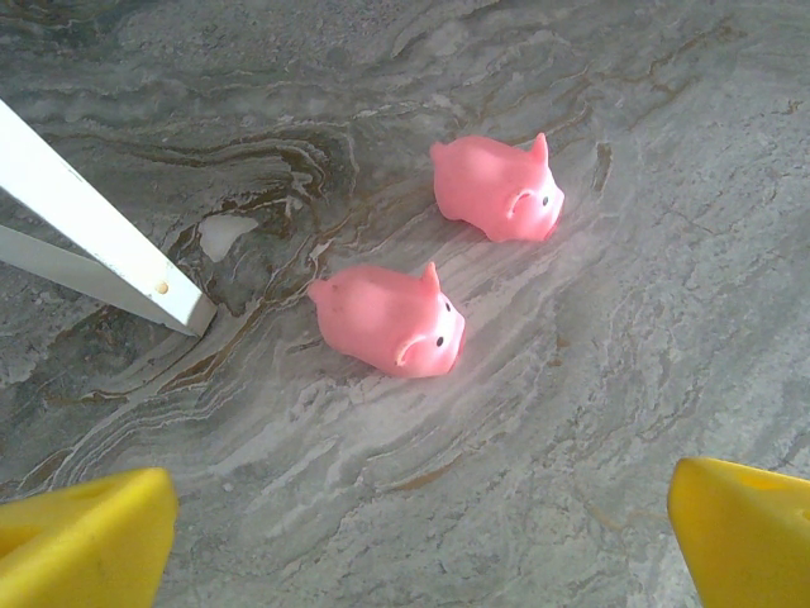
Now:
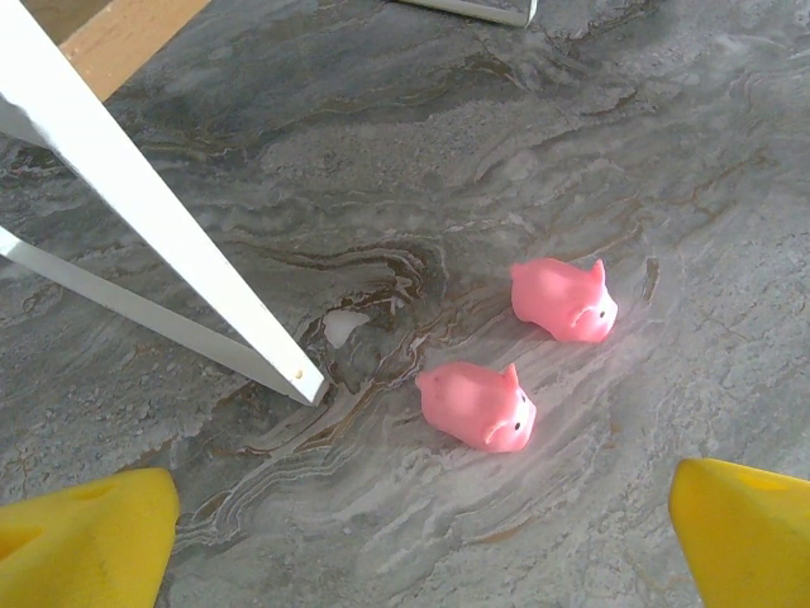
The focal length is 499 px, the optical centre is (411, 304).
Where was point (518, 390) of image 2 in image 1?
[440, 296]
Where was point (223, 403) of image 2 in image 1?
[64, 337]
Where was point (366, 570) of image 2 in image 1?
[253, 534]
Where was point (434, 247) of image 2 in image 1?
[341, 136]
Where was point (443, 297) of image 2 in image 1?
[351, 194]
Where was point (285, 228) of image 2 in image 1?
[150, 117]
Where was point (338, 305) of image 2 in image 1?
[218, 209]
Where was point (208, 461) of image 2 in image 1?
[42, 412]
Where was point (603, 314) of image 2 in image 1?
[546, 201]
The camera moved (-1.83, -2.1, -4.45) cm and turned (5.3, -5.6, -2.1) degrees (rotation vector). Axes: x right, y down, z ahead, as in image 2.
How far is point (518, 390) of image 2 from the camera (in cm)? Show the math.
Match in image 1: (440, 296)
Lens distortion: small
Without the rotation = (440, 296) rotated by (-5.3, 5.6, 2.1) degrees = (489, 344)
Disparity in y = 344 − 390 = -46 px
Pixels from centre = 344 − 304 = 40 px
Depth = (focal length × move down − pixels from centre × move ahead) / disparity = (499 × (-2.1) − 40 × (-4.45)) / (-46) = (-1047.9 − (-178)) / (-46) = -869.9 / (-46) = 18.9 cm
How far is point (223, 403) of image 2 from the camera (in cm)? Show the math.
Match in image 1: (64, 337)
Lens distortion: small
Without the rotation = (64, 337) rotated by (-5.3, 5.6, 2.1) degrees = (128, 369)
Disparity in x = 128 − 223 = -95 px
Pixels from centre = 128 − 411 = -283 px
Depth = (focal length × move right − pixels from centre × move ahead) / disparity = (499 × (-1.83) − (-283) × (-4.45)) / (-95) = (-913.17 − 1259.35) / (-95) = -2172.52 / (-95) = 22.9 cm
